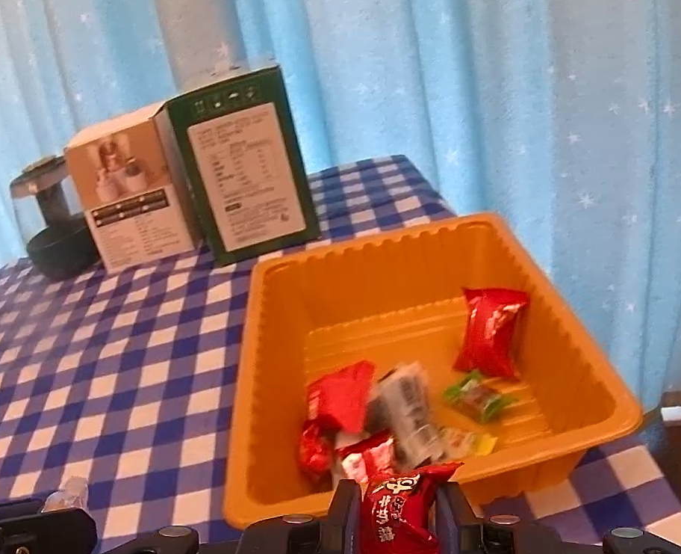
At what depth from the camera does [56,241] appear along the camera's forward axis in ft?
2.329

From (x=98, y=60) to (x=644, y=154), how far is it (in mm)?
924

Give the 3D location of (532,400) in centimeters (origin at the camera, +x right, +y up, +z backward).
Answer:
(12.8, -8.1, -35.2)

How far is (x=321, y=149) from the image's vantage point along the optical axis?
0.901 meters

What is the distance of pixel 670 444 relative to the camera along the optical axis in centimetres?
110.0

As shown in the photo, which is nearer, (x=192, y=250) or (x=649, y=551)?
(x=649, y=551)

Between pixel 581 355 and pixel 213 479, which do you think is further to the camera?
pixel 213 479

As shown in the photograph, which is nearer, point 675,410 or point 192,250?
point 192,250

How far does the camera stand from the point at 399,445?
0.311m

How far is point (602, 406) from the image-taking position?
0.266 meters

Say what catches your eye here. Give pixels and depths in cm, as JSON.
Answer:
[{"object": "green box", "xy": [249, 165], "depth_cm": 58.7}, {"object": "white box", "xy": [135, 194], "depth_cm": 66.5}, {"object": "orange tray", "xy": [280, 382], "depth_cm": 37.7}, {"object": "red snack packet", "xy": [399, 520], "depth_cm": 12.1}]

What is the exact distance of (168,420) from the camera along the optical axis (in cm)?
42.3

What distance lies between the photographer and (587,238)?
0.896 metres

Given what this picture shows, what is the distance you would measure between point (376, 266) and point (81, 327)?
35.5 cm

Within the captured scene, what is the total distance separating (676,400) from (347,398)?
1.138 m

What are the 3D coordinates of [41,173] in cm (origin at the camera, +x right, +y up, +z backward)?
(-41.7, 15.7, -69.3)

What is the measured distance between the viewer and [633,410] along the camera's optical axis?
0.242m

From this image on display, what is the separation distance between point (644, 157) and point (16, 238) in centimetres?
125.4
